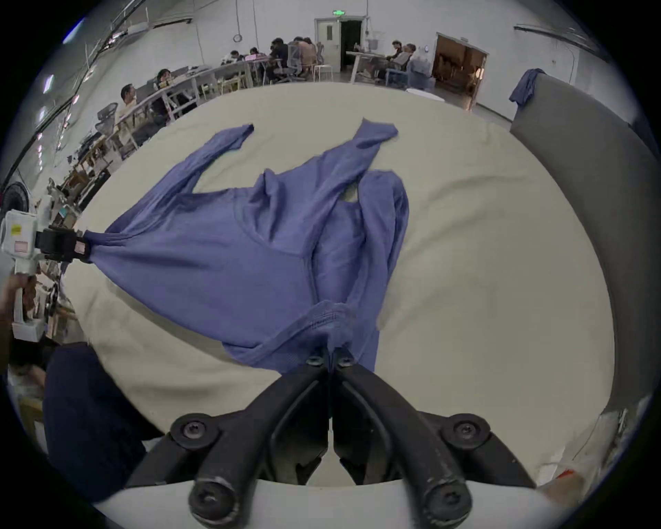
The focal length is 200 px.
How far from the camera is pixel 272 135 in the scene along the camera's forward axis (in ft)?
1.216

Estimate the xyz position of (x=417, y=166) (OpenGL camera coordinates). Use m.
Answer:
(0.157, 0.177, -0.301)

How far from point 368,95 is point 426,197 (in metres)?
0.699

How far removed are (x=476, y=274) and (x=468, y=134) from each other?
1.888 feet

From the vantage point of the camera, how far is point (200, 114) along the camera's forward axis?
60.7 centimetres

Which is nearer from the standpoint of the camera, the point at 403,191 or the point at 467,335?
the point at 467,335

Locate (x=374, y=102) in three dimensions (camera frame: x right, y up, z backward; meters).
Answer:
(0.157, 0.586, -0.536)

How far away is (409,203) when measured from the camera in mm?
254

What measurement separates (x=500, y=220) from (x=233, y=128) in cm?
63.8

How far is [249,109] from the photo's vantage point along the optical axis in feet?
1.737

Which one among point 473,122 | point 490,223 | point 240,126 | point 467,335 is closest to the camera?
point 467,335

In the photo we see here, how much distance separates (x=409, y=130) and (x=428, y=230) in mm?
343

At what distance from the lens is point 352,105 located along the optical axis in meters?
0.501

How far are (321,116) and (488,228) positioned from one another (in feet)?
1.572

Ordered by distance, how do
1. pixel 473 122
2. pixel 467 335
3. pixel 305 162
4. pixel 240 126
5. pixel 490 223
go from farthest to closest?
pixel 473 122 > pixel 240 126 > pixel 305 162 > pixel 490 223 > pixel 467 335

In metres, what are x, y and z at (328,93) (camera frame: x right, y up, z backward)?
(-0.009, 0.723, -0.617)

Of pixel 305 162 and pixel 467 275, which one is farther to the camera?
pixel 305 162

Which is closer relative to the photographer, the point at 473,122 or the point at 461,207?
the point at 461,207

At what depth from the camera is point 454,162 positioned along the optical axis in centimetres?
32.1

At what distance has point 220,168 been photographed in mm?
316

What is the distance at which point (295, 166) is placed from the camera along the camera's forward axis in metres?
0.299

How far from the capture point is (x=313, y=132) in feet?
1.214

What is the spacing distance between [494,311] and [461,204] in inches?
6.71
